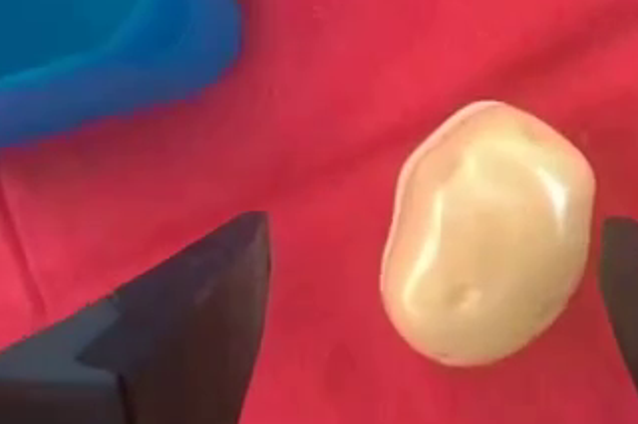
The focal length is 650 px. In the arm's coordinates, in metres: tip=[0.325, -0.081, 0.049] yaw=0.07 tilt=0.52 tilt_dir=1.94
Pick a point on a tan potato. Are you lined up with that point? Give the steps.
Tan potato: at (493, 198)
Where the gripper would land: (445, 260)
Error right in the image ~ 0.010 m
Error up in the image ~ 0.013 m
Image right, in the arm's axes = (cos(yaw), sin(yaw)) = (cos(0.07), sin(0.07)) = (0.998, 0.070)
Image up, in the arm's axes = (-sin(yaw), cos(yaw)) = (-0.070, 0.998)
Move = error right * image right + error up * image up = 0.010 * (0.998, 0.070) + 0.013 * (-0.070, 0.998) = (0.009, 0.014) m
Target = tip + move = (0.325, -0.081) + (0.009, 0.014) = (0.334, -0.067) m
Length of the move = sqrt(0.009**2 + 0.014**2) = 0.017 m
Lined up (within 0.02 m)? 0.017 < 0.02, so yes
